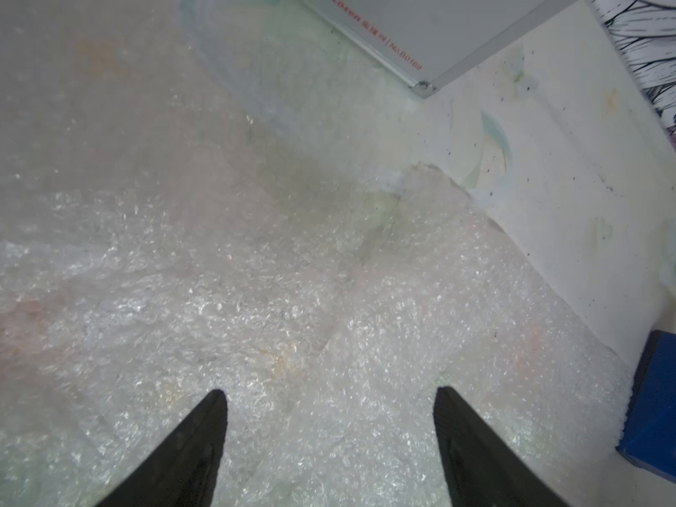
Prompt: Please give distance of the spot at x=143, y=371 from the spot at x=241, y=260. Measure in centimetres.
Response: 7.4 centimetres

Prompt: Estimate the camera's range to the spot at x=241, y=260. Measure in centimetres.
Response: 16.8 centimetres

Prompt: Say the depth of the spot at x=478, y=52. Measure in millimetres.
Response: 178 millimetres

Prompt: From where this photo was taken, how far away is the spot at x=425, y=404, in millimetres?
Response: 221 millimetres

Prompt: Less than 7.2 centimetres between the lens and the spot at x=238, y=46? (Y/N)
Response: N

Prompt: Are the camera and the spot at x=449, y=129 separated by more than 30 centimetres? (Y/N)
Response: N

